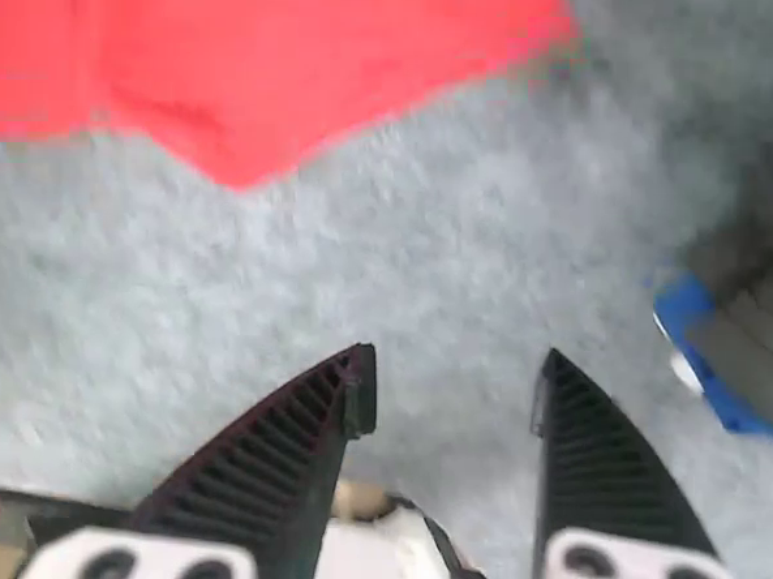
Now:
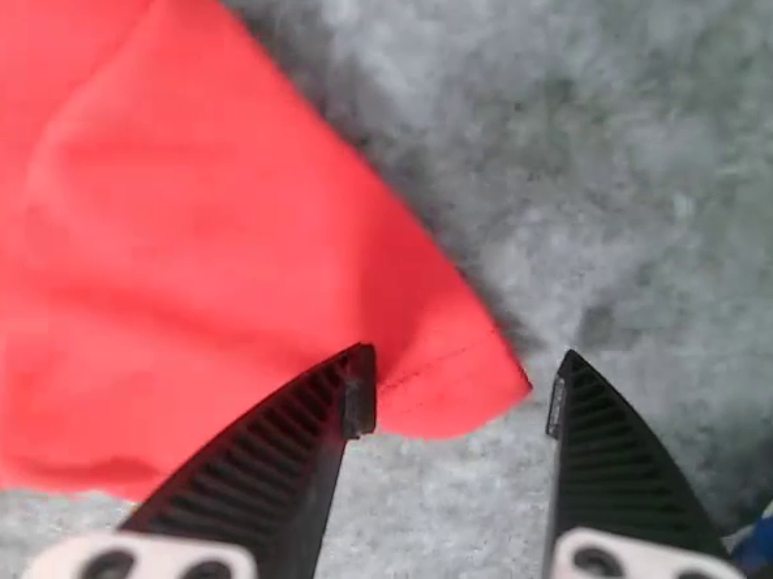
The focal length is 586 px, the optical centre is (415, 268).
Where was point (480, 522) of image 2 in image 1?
[504, 242]
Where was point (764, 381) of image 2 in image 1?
[769, 64]
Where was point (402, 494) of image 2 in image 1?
[437, 203]
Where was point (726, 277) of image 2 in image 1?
out of view
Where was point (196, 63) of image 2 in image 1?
out of view
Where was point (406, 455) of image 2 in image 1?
[448, 150]
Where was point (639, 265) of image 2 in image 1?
out of view
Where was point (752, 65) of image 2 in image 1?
out of view
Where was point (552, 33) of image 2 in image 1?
out of view
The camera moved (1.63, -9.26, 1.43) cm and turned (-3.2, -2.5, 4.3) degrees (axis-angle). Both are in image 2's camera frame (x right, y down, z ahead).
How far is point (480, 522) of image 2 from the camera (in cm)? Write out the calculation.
In image 1: (504, 242)
Lens distortion: small
With the camera's turn undone = (504, 242) rotated by (3.2, 2.5, -4.3) degrees = (527, 201)
Disparity in y = 201 - 522 = -321 px
Pixels from centre = 201 - 268 = -67 px
Depth = (focal length * move down - pixels from centre * move ahead) / disparity = (586 * (-9.26) - (-67) * 1.43) / (-321) = (-5426.36 - (-95.81)) / (-321) = -5330.55 / (-321) = 16.6 cm
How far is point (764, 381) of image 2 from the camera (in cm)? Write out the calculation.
In image 1: (769, 64)
Lens distortion: small
With the camera's turn undone = (769, 64) rotated by (3.2, 2.5, -4.3) degrees = (795, -8)
Disparity in y = -8 - 381 = -389 px
Pixels from centre = -8 - 268 = -276 px
Depth = (focal length * move down - pixels from centre * move ahead) / disparity = (586 * (-9.26) - (-276) * 1.43) / (-389) = (-5426.36 - (-394.68)) / (-389) = -5031.68 / (-389) = 12.9 cm
